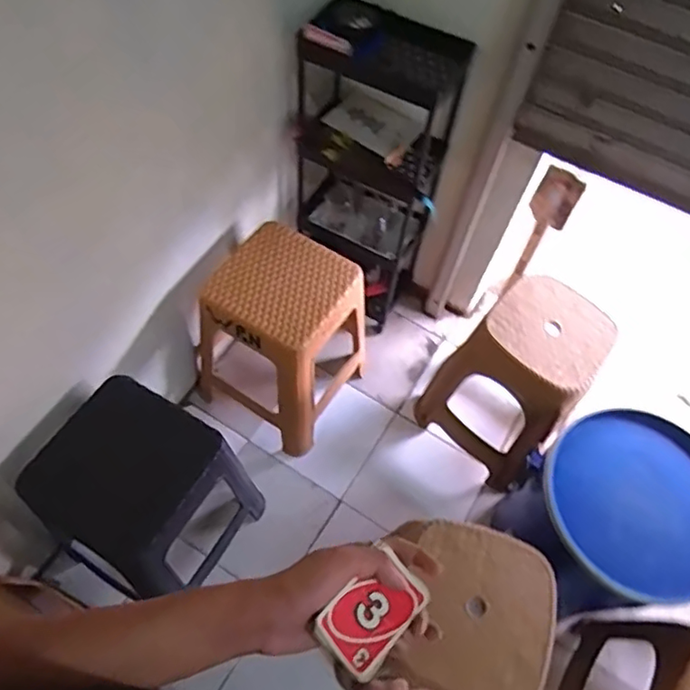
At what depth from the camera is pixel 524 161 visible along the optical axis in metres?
1.302

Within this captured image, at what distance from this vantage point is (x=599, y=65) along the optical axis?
3.517ft

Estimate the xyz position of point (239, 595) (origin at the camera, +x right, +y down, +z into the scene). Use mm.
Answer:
(-78, 186, 435)

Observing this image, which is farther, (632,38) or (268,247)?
(268,247)

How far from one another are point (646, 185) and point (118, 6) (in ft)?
3.306

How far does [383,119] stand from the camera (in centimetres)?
144.3

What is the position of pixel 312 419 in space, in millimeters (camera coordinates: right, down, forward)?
(-80, 186, 1456)

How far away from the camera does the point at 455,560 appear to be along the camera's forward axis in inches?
40.59

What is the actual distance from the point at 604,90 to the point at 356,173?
56.3cm

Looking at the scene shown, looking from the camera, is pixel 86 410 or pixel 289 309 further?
pixel 289 309

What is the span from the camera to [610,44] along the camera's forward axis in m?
1.031

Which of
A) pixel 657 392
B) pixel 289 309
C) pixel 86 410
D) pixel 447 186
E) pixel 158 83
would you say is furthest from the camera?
pixel 657 392

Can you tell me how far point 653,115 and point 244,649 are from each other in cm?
113.2

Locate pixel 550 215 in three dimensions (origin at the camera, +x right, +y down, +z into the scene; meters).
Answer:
(0.566, -0.358, 1.617)

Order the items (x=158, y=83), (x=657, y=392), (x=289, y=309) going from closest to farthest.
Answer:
1. (x=158, y=83)
2. (x=289, y=309)
3. (x=657, y=392)

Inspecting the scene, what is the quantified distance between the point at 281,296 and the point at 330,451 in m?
0.514

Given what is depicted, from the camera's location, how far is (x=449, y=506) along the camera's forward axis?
153.7 centimetres

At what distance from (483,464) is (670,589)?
568mm

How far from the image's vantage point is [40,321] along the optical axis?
1.016 m

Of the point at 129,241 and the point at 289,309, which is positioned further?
the point at 289,309

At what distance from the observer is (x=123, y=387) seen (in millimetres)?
1132

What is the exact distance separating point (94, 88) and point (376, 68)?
0.558 metres

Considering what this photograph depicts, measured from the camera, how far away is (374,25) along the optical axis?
120.2cm
